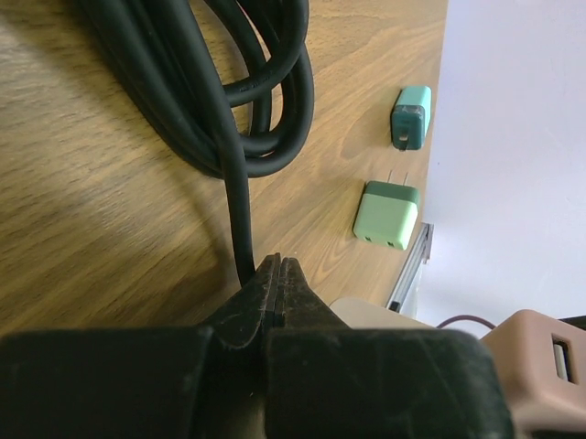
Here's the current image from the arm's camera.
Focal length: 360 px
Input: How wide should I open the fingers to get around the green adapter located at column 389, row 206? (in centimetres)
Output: 4.3 cm
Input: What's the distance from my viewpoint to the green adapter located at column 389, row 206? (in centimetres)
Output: 26.8 cm
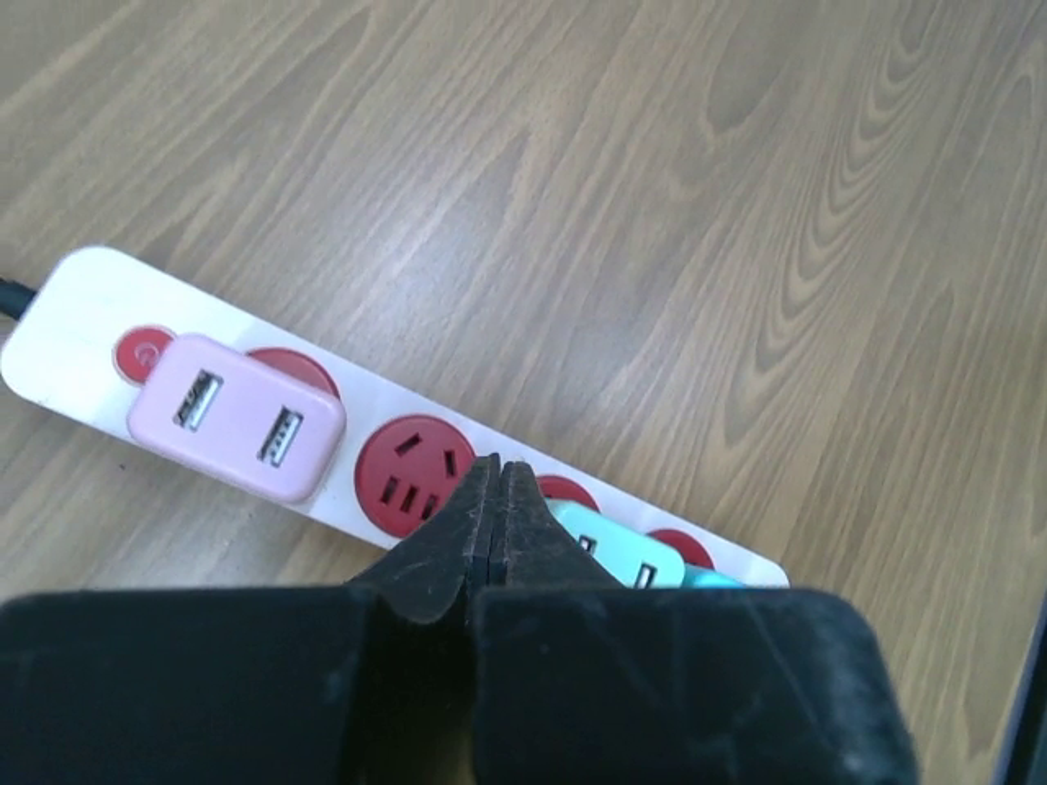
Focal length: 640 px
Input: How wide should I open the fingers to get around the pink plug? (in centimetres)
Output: 2.5 cm
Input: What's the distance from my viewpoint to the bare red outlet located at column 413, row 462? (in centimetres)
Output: 18.8 cm
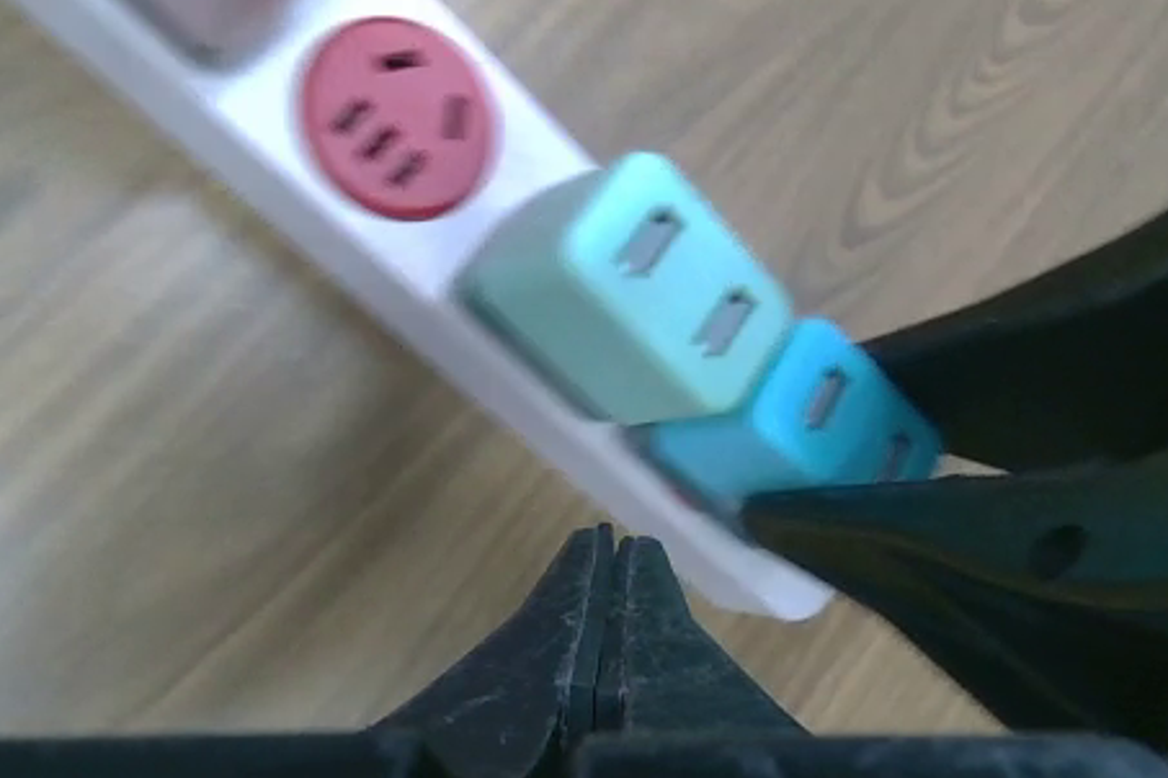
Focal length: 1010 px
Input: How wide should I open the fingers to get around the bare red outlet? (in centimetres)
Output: 3.4 cm
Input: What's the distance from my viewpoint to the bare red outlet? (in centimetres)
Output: 17.3 cm
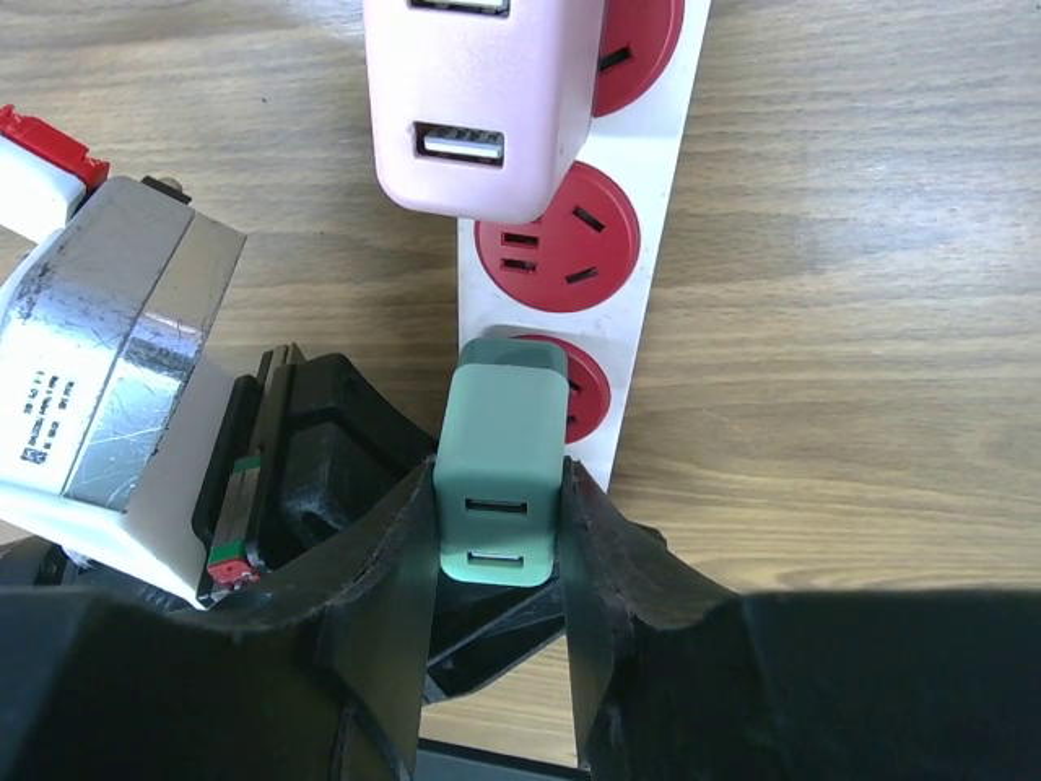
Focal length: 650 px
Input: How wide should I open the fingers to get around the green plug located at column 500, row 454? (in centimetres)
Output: 2.5 cm
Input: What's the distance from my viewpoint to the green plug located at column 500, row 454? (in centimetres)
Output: 12.9 cm
